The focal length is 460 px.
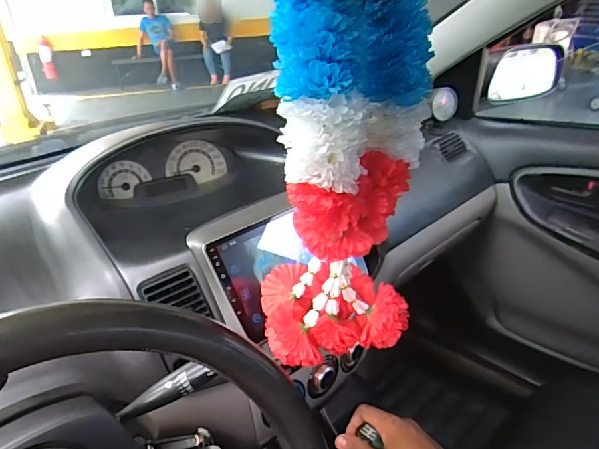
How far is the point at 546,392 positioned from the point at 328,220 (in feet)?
2.667

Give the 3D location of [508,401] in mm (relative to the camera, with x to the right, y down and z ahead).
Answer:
(468, 400, 1038)

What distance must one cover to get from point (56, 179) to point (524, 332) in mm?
1026

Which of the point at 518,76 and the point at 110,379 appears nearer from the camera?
the point at 110,379

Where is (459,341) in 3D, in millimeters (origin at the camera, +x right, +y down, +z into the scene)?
(400, 298, 1168)

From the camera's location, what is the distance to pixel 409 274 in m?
0.878

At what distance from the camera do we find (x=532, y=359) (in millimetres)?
1041

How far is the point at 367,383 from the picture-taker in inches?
48.05

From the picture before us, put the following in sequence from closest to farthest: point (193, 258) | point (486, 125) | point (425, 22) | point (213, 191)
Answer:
point (425, 22) < point (193, 258) < point (213, 191) < point (486, 125)

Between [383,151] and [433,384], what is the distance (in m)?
0.999

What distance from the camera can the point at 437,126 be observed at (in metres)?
0.985

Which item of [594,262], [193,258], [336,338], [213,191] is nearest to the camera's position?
[336,338]

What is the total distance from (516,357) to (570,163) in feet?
1.459

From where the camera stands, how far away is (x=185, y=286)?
52.9cm

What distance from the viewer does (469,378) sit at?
3.722ft

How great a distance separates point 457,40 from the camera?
2.979 feet

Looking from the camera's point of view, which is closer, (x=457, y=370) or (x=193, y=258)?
(x=193, y=258)

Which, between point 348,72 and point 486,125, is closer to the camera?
point 348,72

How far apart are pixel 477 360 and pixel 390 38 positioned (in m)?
0.962

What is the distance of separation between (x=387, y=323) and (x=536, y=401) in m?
0.718

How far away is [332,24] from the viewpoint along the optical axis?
32.4 centimetres

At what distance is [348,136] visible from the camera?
352 mm

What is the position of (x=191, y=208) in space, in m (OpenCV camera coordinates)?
(-0.163, -0.022, 0.695)
